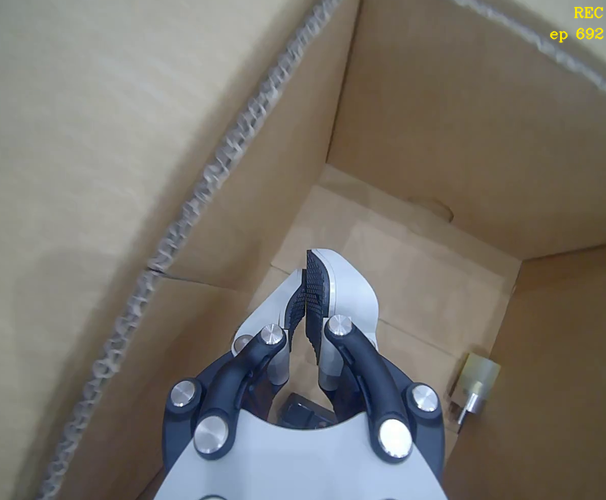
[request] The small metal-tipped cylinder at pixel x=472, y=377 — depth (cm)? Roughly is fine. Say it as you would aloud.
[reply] nineteen centimetres
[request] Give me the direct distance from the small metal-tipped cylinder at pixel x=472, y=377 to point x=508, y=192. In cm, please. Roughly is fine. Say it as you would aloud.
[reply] fifteen centimetres
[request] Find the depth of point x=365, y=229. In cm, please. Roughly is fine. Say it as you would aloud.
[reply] twenty-three centimetres
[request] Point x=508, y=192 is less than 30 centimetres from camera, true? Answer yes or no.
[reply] yes
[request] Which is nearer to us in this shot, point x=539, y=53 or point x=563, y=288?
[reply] point x=539, y=53
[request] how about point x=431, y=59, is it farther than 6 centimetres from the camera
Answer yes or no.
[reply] yes
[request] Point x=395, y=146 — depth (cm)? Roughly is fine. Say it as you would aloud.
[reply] eighteen centimetres
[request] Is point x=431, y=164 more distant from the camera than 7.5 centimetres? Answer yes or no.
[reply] yes
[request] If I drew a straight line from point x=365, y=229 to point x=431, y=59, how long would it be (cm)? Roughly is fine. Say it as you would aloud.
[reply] fourteen centimetres
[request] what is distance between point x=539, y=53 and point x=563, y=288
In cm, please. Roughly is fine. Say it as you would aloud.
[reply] eighteen centimetres
